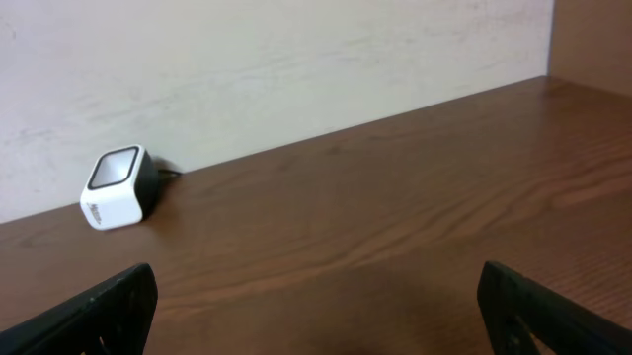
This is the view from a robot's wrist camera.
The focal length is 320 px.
Of the two, the point at 624,201 and the point at 347,63, the farther is the point at 347,63.
Seen from the camera, the point at 487,137 lies at a depth of 0.464 m.
The camera depth at the point at 115,175 is 0.494 m.
